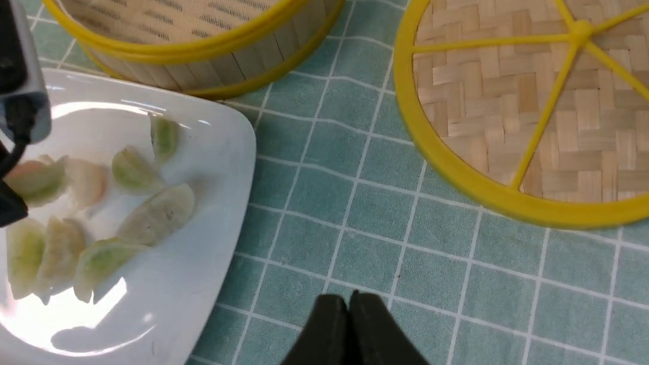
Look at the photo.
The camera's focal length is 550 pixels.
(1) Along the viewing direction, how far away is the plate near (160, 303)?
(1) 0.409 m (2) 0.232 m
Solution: 1
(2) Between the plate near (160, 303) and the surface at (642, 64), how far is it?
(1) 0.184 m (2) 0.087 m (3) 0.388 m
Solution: 3
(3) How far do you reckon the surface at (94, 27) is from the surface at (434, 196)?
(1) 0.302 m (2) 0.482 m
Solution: 1
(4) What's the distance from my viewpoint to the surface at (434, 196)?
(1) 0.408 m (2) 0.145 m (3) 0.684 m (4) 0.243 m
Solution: 1
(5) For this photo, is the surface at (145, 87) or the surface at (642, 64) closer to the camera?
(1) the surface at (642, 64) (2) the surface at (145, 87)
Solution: 1
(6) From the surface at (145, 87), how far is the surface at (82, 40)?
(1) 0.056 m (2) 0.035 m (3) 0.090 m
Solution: 1
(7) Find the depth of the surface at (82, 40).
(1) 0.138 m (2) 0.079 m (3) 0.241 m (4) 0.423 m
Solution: 4
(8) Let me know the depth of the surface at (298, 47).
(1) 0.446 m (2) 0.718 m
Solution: 1
